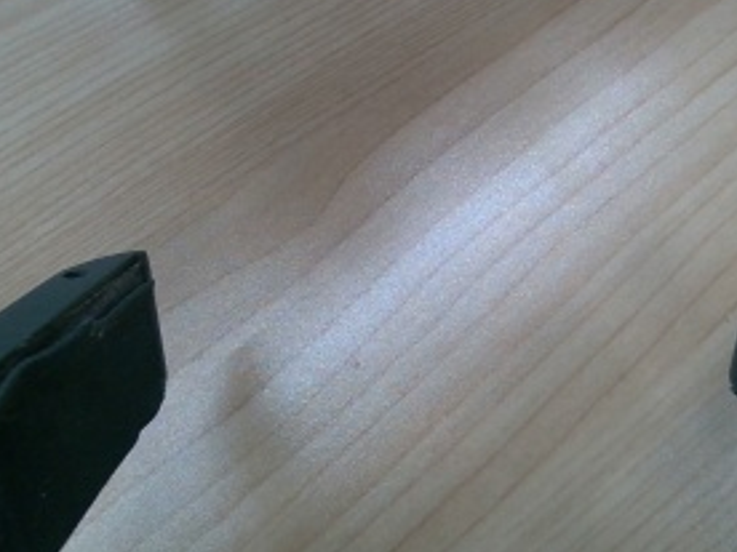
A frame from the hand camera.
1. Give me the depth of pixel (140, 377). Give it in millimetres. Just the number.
87
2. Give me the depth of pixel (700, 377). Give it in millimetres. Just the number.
109
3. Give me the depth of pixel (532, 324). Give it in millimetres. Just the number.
115
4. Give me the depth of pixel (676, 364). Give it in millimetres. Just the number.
110
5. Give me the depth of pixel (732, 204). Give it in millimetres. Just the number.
119
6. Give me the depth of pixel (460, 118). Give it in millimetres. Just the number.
131
